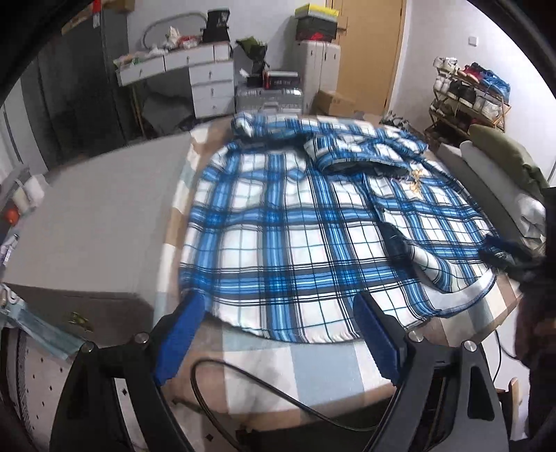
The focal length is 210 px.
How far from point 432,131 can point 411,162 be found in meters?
1.379

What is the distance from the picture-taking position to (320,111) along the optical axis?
139.3 centimetres

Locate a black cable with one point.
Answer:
[251,376]

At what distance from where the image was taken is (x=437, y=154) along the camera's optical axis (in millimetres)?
502

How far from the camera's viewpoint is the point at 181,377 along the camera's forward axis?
18.7 cm

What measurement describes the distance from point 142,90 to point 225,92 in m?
0.780

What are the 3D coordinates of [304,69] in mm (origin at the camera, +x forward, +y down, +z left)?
(1292, -1327, -202)

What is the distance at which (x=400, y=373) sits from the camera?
5.8 cm

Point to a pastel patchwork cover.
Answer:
[313,362]

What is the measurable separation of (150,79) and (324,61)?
1.495m

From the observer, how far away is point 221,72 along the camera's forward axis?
4.113 ft

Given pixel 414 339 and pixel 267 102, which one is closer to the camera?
pixel 414 339

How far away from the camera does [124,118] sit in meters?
1.306

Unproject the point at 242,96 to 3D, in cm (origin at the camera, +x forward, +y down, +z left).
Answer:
(127.6, -101.1, 26.4)

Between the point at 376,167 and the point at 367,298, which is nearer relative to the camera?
the point at 367,298

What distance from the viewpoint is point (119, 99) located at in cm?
113.9

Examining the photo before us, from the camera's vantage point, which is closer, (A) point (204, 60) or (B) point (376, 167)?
(B) point (376, 167)

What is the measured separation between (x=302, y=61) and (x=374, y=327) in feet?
6.212

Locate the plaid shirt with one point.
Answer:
(295,223)

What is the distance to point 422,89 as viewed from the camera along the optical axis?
1.375m
